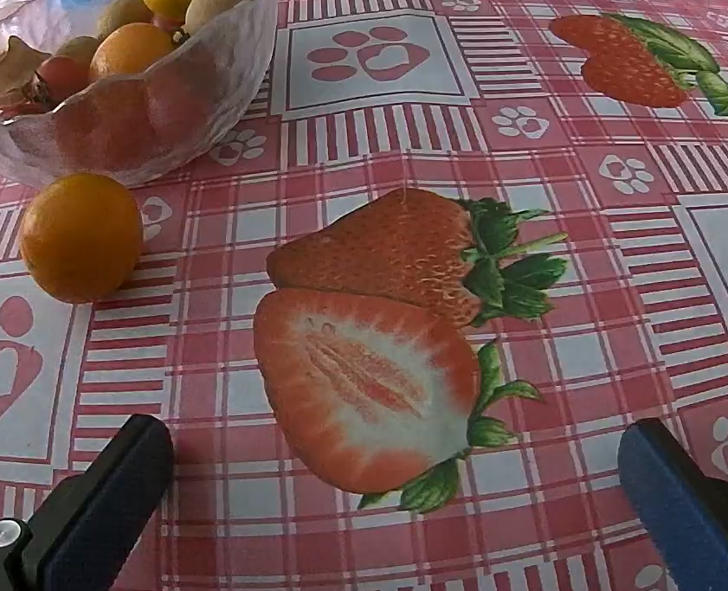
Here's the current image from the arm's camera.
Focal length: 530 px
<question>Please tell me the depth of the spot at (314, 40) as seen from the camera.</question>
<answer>24.6 centimeters</answer>
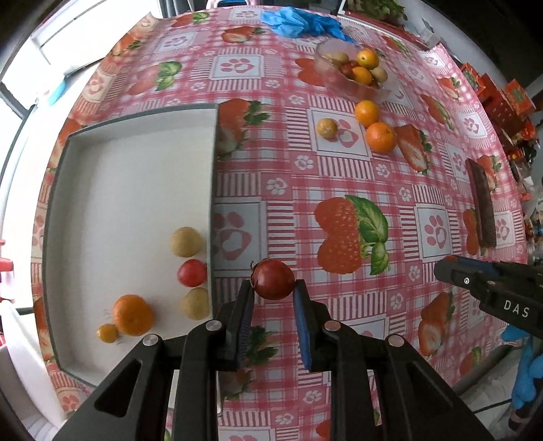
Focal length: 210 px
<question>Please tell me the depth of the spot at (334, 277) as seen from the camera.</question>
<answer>19.1 centimeters</answer>
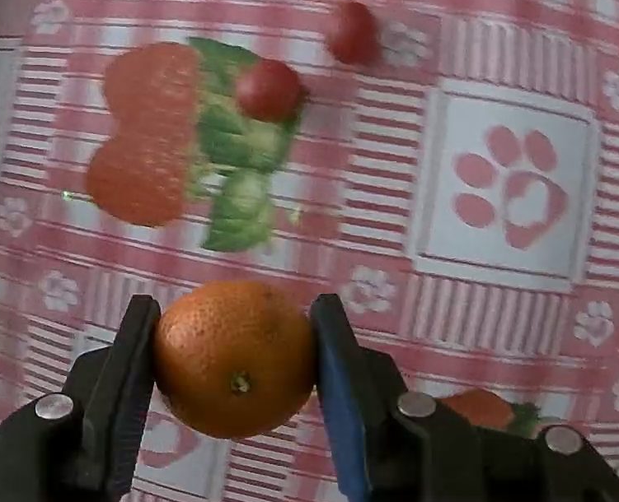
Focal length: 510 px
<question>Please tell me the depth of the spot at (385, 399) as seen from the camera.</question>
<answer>8.7 centimeters</answer>
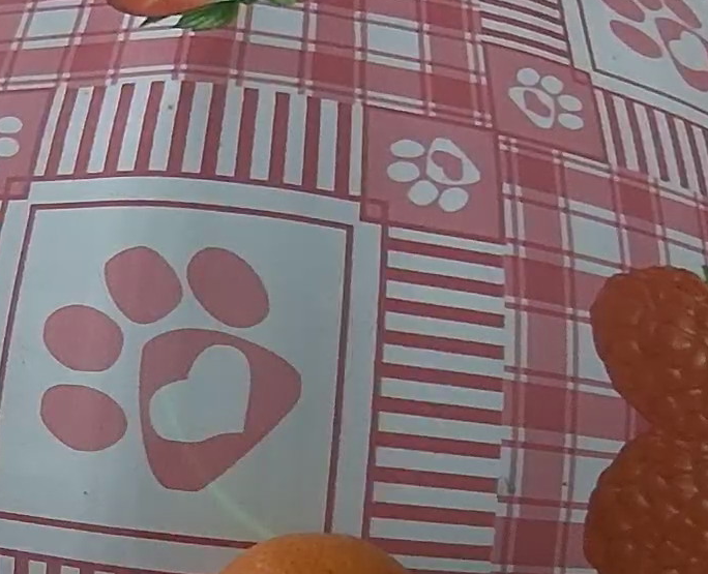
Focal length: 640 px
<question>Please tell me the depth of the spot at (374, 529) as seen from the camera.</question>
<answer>11.1 centimeters</answer>
